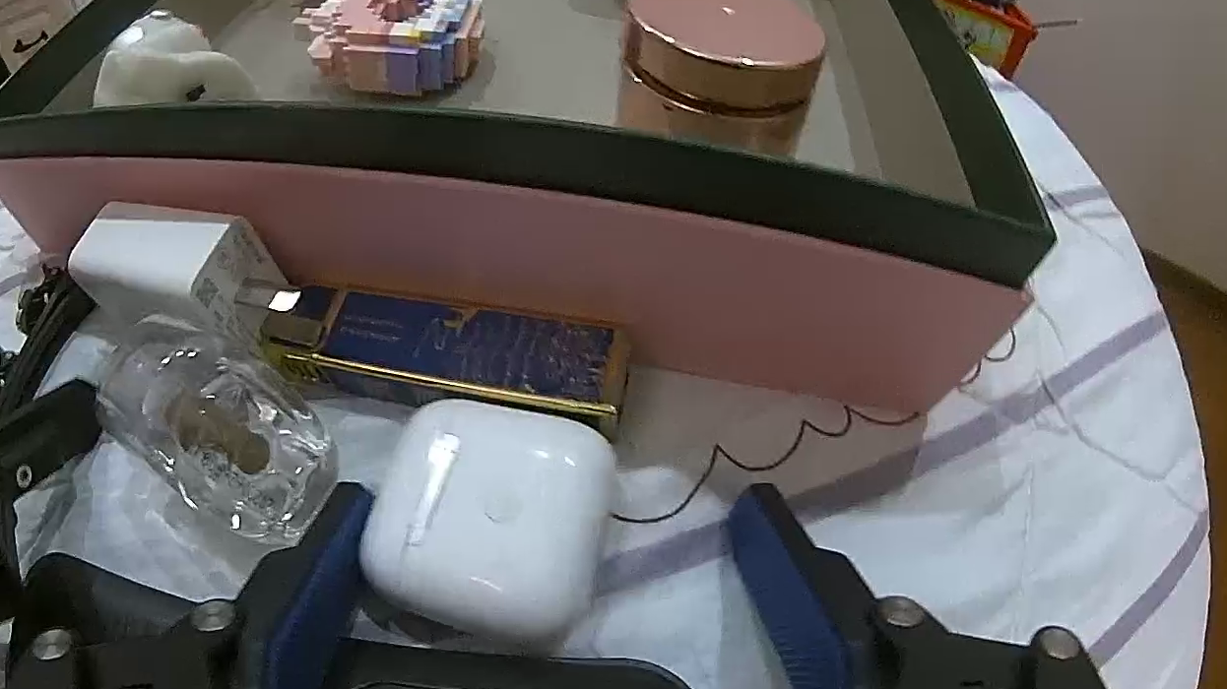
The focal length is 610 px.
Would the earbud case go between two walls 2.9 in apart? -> yes
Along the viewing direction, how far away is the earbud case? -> approx. 4 in
